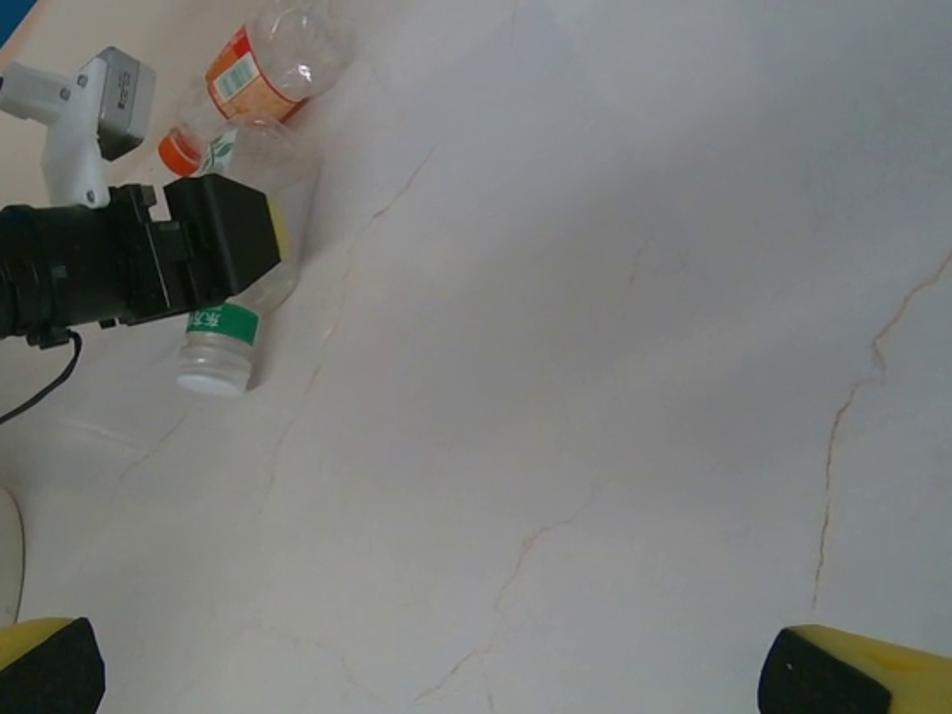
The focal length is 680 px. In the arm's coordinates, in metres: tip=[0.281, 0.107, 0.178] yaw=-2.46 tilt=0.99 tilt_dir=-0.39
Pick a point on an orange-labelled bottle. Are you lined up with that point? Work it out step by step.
Orange-labelled bottle: pixel (256, 66)
Spot straight below the gripper: (727, 663)
Gap right in the picture ≈ -0.215 m
Gap up in the picture ≈ 0.348 m
Picture right, in the arm's axes = (cos(yaw), sin(yaw)) = (cos(-2.46), sin(-2.46)) = (-0.777, -0.630)
Picture up, in the arm's axes = (-sin(yaw), cos(yaw)) = (0.630, -0.777)
Move = gap right * picture right + gap up * picture up = -0.215 * (-0.777, -0.630) + 0.348 * (0.630, -0.777) = (0.386, -0.135) m
Goal = tip + move = (0.281, 0.107) + (0.386, -0.135) = (0.667, -0.028) m
Distance to move = sqrt(0.386^2 + (-0.135)^2) = 0.409 m
Lined up (within 0.02 m)? 0.409 >= 0.02, so no
